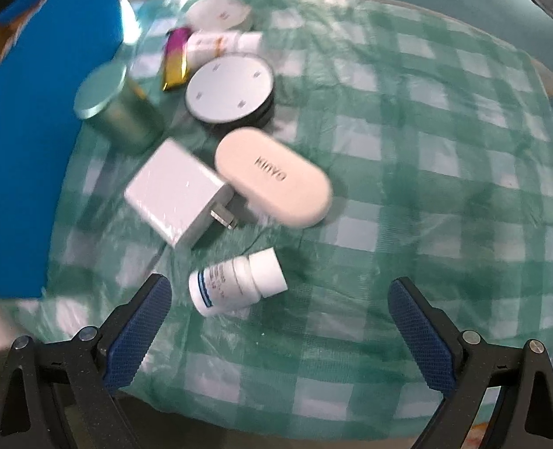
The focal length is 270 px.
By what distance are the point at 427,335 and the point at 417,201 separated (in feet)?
0.392

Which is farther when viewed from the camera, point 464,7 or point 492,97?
point 464,7

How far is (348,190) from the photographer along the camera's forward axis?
0.176m

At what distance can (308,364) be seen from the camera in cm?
15.9

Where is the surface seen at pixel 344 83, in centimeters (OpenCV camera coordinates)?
(5.4, -11.1, 19.0)

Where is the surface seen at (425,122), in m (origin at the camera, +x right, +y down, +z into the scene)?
(0.119, -0.079, 0.180)

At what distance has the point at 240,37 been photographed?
0.170 metres

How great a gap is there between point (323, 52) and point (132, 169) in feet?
0.611

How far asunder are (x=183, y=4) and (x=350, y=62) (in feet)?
0.676

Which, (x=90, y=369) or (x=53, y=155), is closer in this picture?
(x=90, y=369)

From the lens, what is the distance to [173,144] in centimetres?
16.0

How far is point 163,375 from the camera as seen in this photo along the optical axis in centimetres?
16.1

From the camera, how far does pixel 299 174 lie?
0.154 m

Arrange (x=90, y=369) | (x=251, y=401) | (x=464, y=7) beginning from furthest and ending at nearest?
1. (x=464, y=7)
2. (x=251, y=401)
3. (x=90, y=369)

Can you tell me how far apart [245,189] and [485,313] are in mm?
197

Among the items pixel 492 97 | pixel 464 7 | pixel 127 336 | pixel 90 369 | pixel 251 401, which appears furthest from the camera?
pixel 464 7

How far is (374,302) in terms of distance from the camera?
0.163m

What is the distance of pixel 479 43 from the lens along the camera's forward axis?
0.617 feet

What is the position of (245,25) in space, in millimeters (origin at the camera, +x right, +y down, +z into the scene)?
(-28, -174, 190)

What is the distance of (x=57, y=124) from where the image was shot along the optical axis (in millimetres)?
165

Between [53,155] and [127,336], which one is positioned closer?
[127,336]

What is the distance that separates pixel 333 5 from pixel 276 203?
0.225m

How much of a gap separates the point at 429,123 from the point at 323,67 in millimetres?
98
